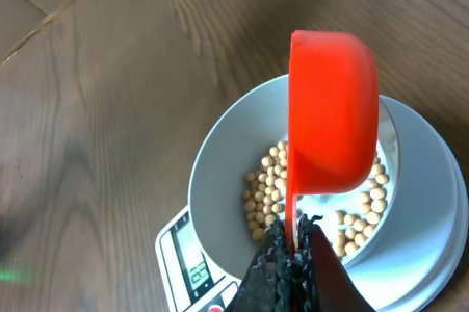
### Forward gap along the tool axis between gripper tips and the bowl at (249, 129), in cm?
Looks like 13.0 cm.

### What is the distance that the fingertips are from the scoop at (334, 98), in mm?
About 50 mm straight-line.

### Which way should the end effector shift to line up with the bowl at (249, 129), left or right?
From what I can see, left.

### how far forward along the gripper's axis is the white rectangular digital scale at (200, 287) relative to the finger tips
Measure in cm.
The white rectangular digital scale at (200, 287) is 9.9 cm ahead.

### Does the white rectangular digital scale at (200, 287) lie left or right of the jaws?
It's left for the white rectangular digital scale at (200, 287).

